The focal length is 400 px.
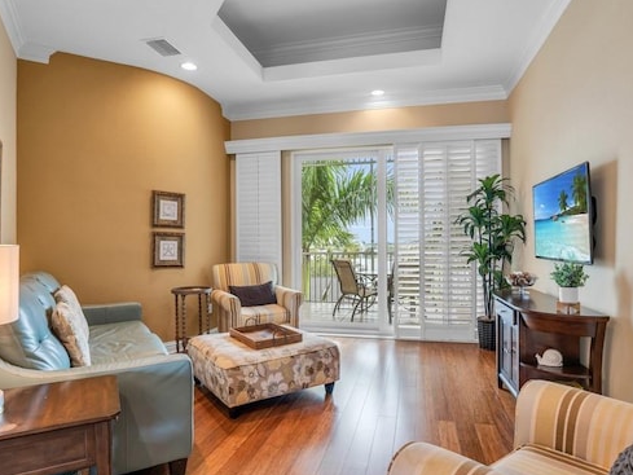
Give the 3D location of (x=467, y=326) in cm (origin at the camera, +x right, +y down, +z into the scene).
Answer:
(172, 102, 447)

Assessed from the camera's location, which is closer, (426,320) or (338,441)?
(338,441)

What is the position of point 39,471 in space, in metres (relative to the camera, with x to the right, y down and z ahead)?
(-0.99, 0.84, 1.42)

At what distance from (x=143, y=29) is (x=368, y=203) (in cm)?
299

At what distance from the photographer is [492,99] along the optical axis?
4.51 metres

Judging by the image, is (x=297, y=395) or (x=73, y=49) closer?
(x=297, y=395)

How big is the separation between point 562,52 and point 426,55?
1.30 m

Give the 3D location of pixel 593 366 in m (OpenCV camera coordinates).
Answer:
(1.58, 0.74, 2.24)

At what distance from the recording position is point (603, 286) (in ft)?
7.63

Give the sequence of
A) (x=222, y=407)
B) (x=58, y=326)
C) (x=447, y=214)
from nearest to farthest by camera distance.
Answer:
(x=58, y=326) → (x=222, y=407) → (x=447, y=214)

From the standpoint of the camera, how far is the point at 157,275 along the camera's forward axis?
164 inches

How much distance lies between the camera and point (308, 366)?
2856 millimetres

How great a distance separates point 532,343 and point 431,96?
307 centimetres

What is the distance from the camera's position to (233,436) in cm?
241

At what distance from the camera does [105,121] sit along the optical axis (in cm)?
383

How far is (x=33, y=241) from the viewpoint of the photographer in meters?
3.47

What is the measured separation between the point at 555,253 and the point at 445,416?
140cm

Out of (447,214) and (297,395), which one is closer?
(297,395)

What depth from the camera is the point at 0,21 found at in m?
2.87

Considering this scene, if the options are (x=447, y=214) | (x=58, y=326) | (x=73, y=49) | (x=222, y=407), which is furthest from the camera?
(x=447, y=214)

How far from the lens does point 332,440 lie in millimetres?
2348

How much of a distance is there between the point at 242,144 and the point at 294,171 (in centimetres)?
75

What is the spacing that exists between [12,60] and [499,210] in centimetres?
471
